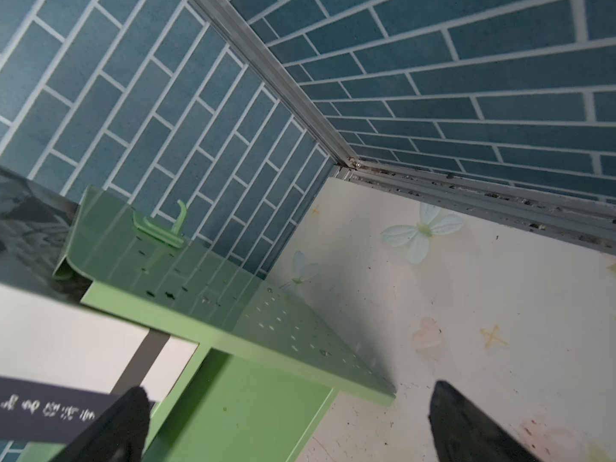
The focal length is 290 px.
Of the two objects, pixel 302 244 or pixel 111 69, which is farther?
pixel 302 244

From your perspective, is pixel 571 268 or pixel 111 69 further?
pixel 111 69

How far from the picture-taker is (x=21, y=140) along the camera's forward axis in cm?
36.5

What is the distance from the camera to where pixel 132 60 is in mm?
411

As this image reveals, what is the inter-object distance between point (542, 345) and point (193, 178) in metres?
0.519

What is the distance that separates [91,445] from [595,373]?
1.221ft

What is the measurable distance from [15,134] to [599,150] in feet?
2.221

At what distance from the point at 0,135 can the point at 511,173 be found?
26.86 inches

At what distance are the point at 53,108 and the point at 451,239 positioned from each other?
0.573 m

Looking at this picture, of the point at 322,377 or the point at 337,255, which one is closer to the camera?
the point at 322,377

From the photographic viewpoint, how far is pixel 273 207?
62.4 cm

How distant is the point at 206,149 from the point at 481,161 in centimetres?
43.2

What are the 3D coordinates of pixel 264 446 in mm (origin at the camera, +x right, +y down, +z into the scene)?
(-47, 208, 295)

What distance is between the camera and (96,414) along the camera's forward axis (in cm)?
15.7

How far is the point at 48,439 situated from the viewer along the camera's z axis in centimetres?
14.9

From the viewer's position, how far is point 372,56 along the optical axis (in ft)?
1.186

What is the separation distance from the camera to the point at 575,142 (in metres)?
0.310

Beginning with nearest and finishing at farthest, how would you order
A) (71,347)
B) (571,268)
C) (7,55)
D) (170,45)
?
(71,347), (571,268), (7,55), (170,45)

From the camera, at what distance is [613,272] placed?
297mm

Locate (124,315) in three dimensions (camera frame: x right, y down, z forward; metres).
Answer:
(-0.099, 0.043, 0.147)

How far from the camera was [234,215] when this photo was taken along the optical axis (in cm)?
57.6

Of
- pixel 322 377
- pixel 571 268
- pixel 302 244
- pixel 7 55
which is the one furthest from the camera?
pixel 302 244

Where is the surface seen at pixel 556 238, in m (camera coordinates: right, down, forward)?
(0.271, 0.007, 0.344)
